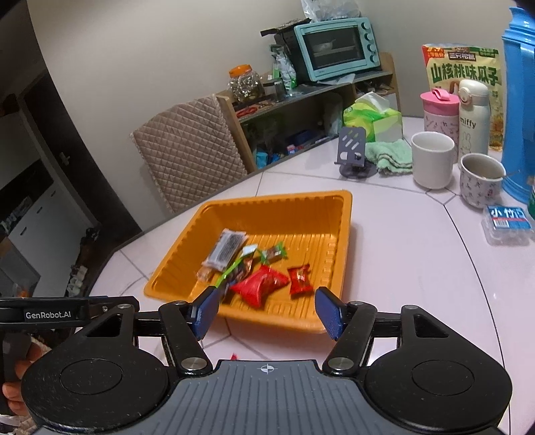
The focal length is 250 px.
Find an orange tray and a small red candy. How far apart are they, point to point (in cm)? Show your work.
Orange tray: pixel (313, 222), depth ~ 38.9 cm
Small red candy: pixel (301, 284), depth ~ 32.0 cm
Difference across the image ~ 8.8 cm
Depth difference = 38.9 - 32.0 = 6.9 cm
Straight-line distance = sqrt(difference across the image**2 + depth difference**2) = sqrt(8.8**2 + 6.9**2) = 11.2 cm
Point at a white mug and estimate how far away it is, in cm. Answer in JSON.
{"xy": [431, 157], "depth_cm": 33.4}
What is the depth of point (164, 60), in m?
0.977
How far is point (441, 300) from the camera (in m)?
0.245
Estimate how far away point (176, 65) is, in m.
1.015
